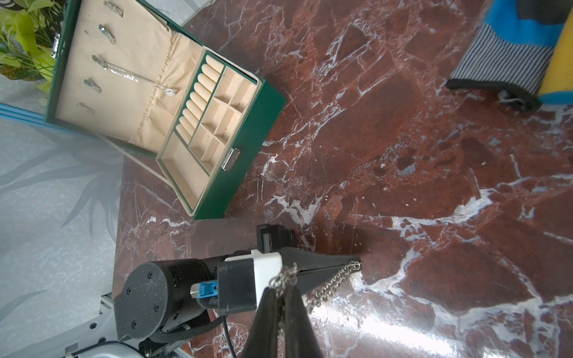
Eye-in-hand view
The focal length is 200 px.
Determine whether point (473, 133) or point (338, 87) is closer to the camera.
point (473, 133)
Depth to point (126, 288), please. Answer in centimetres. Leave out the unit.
18
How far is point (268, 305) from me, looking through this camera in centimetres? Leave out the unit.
8
